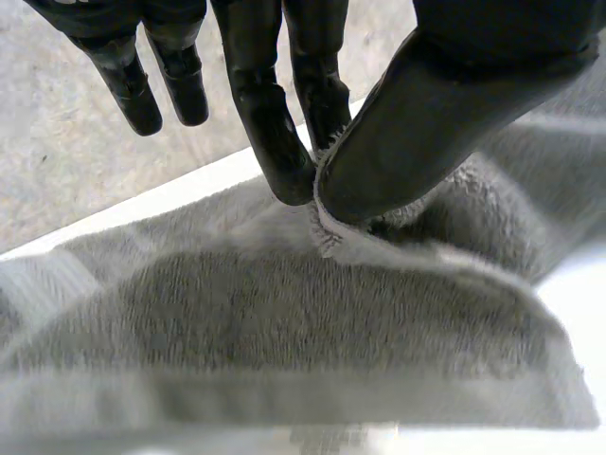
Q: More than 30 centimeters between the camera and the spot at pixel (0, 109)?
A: Yes.
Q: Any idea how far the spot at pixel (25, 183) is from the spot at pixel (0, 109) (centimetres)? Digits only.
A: 10.0
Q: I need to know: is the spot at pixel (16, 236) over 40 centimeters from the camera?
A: Yes.
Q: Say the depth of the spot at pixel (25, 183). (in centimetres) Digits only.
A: 52.1
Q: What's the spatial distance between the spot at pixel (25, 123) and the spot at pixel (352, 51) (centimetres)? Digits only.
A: 57.7
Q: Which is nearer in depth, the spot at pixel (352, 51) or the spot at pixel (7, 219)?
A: spot at pixel (7, 219)
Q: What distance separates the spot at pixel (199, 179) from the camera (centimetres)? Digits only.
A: 57.0
